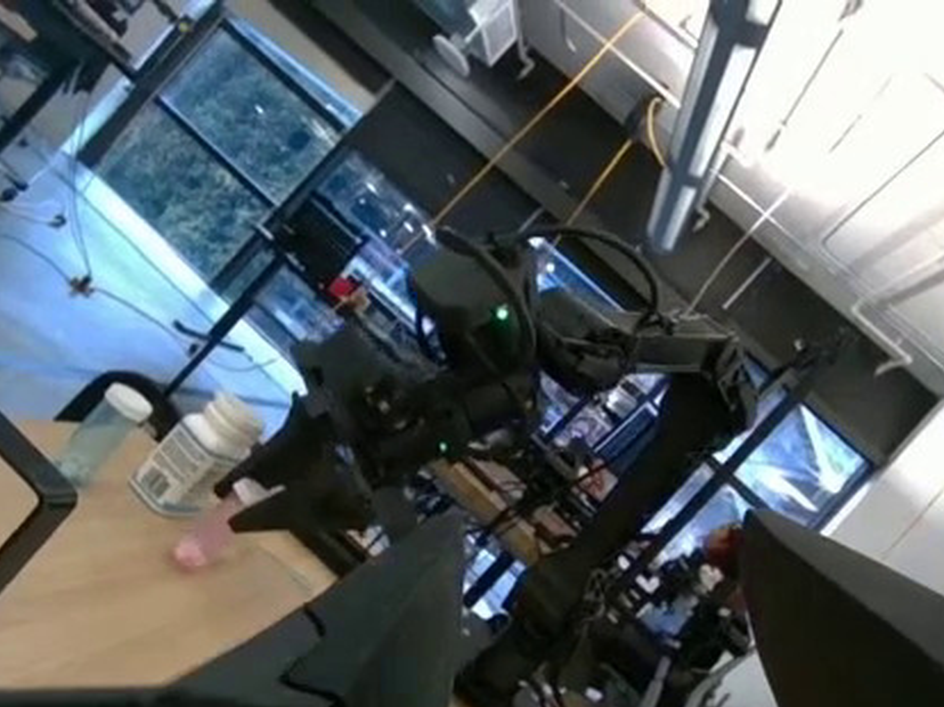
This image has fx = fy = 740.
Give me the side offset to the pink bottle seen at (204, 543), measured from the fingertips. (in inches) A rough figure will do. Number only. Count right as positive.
-9

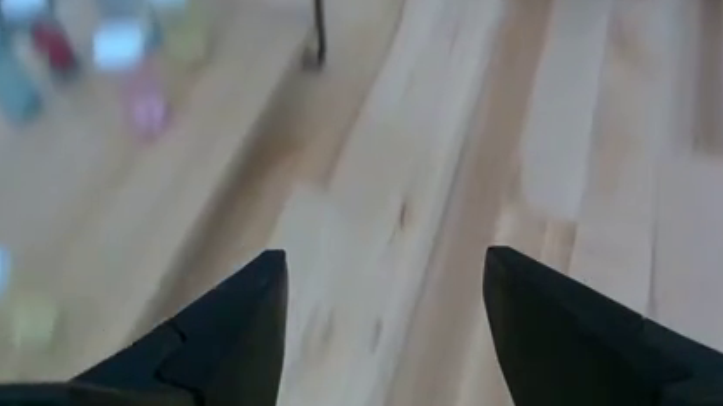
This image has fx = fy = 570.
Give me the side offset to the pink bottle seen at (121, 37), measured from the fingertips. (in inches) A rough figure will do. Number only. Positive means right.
-5

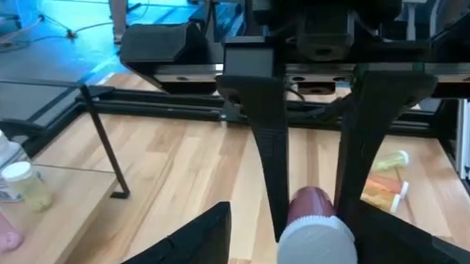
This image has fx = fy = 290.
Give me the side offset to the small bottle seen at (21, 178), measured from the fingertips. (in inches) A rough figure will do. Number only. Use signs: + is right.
-11

